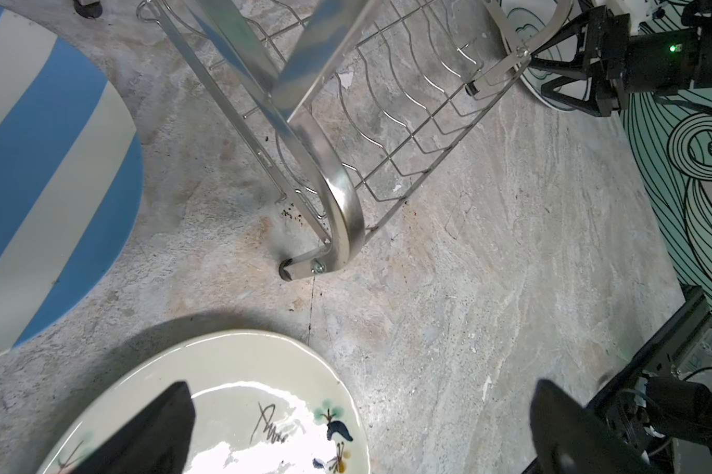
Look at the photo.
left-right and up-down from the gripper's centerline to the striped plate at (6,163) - 0.206 m left, then 0.011 m up
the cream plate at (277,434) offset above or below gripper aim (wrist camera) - 0.161 m down
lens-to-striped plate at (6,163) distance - 0.205 m
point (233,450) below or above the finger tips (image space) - below
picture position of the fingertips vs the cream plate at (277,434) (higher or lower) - higher
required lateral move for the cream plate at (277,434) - left
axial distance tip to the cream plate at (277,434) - 0.088 m
